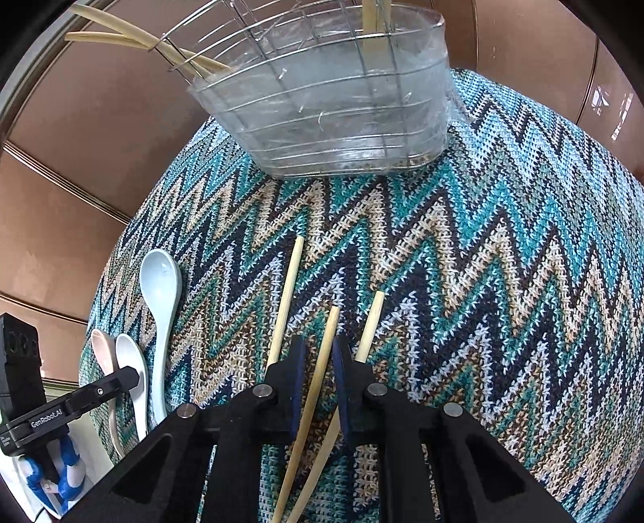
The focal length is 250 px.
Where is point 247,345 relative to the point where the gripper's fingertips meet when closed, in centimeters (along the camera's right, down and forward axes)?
(-4.3, 0.2, 0.9)

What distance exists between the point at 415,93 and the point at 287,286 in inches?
4.75

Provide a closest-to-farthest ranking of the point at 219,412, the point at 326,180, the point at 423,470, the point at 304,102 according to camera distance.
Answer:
the point at 423,470, the point at 219,412, the point at 304,102, the point at 326,180

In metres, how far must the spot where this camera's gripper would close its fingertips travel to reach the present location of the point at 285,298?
0.033

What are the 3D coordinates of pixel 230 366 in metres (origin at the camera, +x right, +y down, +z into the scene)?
(-0.053, 0.053, 0.137)

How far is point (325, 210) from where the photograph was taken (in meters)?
0.148

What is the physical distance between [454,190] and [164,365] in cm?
22.7

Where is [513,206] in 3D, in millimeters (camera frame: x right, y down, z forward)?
(116, -44, 109)

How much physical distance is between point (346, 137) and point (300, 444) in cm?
16.3

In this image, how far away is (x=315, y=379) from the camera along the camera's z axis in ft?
0.388

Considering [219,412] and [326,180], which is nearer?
[219,412]

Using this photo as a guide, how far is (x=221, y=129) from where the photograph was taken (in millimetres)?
229

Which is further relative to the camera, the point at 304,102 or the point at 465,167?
the point at 465,167

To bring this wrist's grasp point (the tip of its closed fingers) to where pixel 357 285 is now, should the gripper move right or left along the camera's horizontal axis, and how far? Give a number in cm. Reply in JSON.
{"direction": "right", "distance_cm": 1.9}

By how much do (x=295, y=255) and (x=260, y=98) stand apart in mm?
89

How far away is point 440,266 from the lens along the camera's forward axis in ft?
0.381

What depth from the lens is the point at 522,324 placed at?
0.092 m

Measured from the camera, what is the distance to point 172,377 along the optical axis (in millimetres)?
150

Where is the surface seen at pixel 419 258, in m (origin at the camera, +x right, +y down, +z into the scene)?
(0.052, -0.011, 0.121)

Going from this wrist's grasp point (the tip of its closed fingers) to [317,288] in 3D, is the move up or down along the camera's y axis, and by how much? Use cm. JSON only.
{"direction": "up", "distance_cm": 3.2}

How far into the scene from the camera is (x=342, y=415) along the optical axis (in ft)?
0.241

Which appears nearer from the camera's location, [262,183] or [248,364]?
[248,364]

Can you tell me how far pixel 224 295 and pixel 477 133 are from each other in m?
0.213

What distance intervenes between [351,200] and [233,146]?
0.484ft

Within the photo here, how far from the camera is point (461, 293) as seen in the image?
0.354ft

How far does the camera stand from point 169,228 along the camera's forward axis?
0.657 feet

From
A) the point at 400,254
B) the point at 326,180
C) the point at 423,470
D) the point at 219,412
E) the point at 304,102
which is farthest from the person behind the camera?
the point at 326,180
